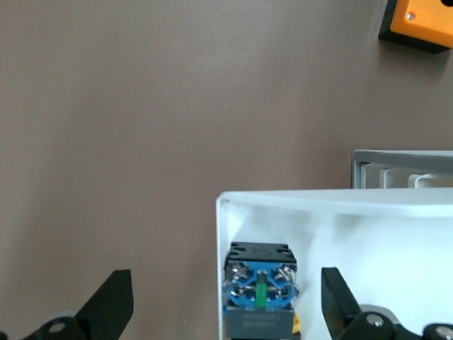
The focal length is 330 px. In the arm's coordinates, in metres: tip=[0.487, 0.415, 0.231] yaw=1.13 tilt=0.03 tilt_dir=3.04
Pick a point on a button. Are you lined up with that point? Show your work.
Button: pixel (261, 288)
Spot straight below the gripper: (226, 274)
Gap right in the image ≈ 0.017 m
Gap up in the image ≈ -0.002 m
Image right, in the arm's axes = (cos(yaw), sin(yaw)) = (cos(1.13), sin(1.13)) = (0.427, 0.904)
Image up, in the arm's axes = (-sin(yaw), cos(yaw)) = (-0.904, 0.427)
Move = gap right · image right + gap up · image up = 0.017 · (0.427, 0.904) + (-0.002) · (-0.904, 0.427) = (0.009, 0.015) m
Target = tip + move = (0.487, 0.415) + (0.009, 0.015) = (0.496, 0.430) m
Distance to move = √(0.009² + 0.015²) = 0.017 m
Lined up (within 0.02 m)? 0.017 < 0.02, so yes
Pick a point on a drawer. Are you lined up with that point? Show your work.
Drawer: pixel (355, 205)
Spot straight below the gripper: (226, 274)
Gap right in the image ≈ 0.060 m
Gap up in the image ≈ 0.036 m
Image right, in the arm's axes = (cos(yaw), sin(yaw)) = (cos(1.13), sin(1.13)) = (0.427, 0.904)
Image up, in the arm's axes = (-sin(yaw), cos(yaw)) = (-0.904, 0.427)
Move = gap right · image right + gap up · image up = 0.060 · (0.427, 0.904) + 0.036 · (-0.904, 0.427) = (-0.007, 0.070) m
Target = tip + move = (0.487, 0.415) + (-0.007, 0.070) = (0.480, 0.485) m
Distance to move = √((-0.007)² + 0.070²) = 0.070 m
Lined up (within 0.02 m)? 0.070 ≥ 0.02, so no
